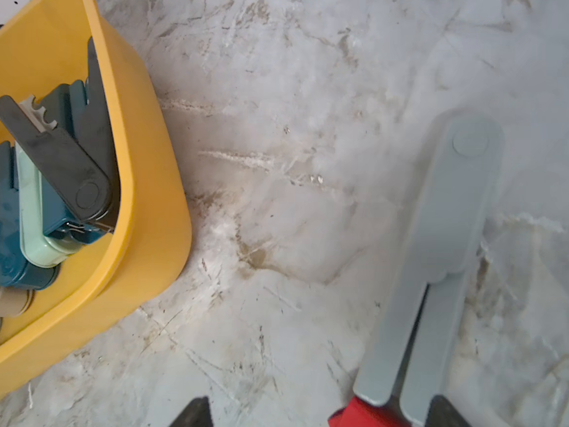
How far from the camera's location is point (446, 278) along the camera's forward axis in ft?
0.48

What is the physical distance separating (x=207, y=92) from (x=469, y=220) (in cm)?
22.5

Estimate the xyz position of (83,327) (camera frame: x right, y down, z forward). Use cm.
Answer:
(-12.2, 6.6, 21.5)

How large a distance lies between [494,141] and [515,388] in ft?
0.36

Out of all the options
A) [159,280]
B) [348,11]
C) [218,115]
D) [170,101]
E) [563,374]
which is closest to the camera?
[563,374]

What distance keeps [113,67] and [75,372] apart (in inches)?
8.22

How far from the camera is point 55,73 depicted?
0.32 meters

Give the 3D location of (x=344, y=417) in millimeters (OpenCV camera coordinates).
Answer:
(28, 89, 148)

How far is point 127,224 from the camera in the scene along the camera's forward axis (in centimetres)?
17.6

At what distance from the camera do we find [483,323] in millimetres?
155

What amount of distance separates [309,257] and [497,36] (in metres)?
0.17

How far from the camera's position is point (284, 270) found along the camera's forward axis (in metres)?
0.21

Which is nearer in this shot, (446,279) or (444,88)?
(446,279)

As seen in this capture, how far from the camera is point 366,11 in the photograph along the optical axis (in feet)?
0.78

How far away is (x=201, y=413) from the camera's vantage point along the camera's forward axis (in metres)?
0.09

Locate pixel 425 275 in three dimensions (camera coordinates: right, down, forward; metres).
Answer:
(0.068, 0.027, 0.149)

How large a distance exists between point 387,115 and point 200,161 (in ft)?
0.48

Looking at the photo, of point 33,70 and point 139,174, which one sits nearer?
point 139,174

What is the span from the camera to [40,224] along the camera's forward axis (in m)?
0.27

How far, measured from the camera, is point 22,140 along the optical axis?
0.842 ft

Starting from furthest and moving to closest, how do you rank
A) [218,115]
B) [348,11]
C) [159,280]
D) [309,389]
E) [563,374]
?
[218,115] → [348,11] → [159,280] → [309,389] → [563,374]

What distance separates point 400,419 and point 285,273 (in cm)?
9.9

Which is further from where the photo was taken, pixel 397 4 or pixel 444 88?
pixel 397 4
